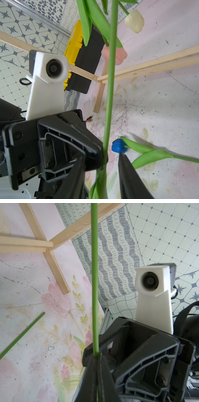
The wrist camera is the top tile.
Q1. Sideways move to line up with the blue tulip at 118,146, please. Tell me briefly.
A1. It's 4.6 cm to the right.

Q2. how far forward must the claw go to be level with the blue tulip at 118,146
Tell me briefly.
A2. About 14.4 cm.

